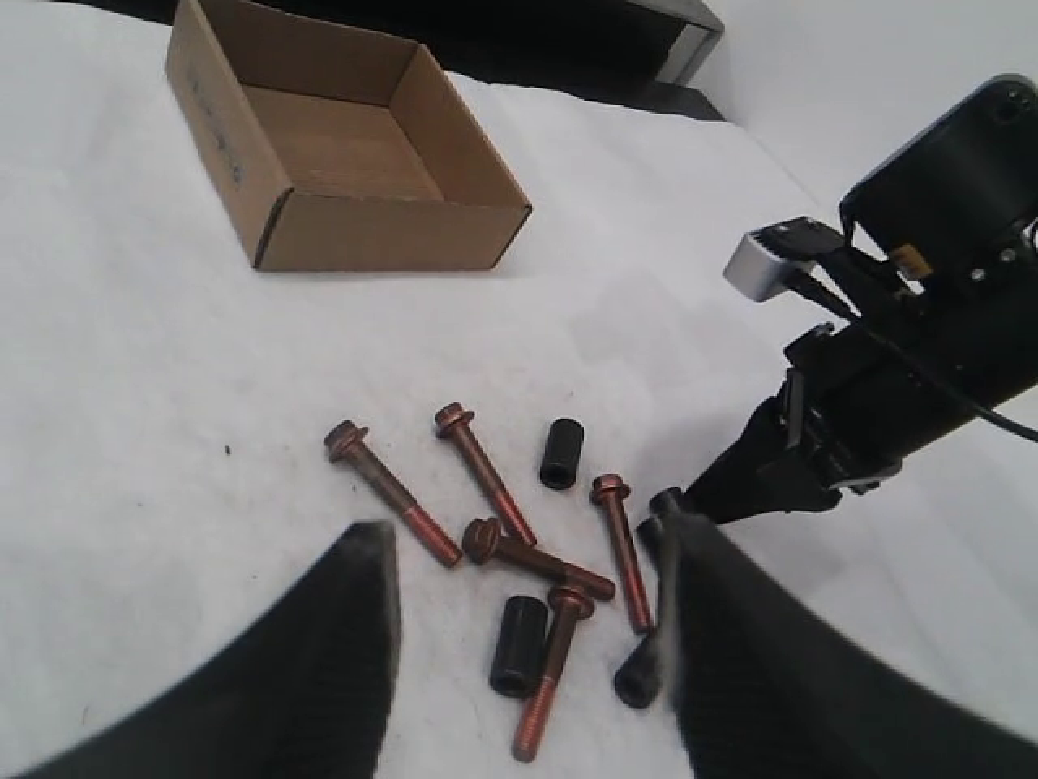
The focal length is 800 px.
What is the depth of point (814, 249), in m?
0.36
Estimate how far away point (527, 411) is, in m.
0.41
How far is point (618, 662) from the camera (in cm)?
33.8
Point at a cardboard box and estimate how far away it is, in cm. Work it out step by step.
Position in the image: (349, 161)
Edge pixels: (192, 136), (487, 136)
Span in pixels = 487 - 192 = 295 px
Physical span: about 15.8 cm
Distance = focal length * physical span / span in pixels = 800 * 15.8 / 295 = 42.8 cm
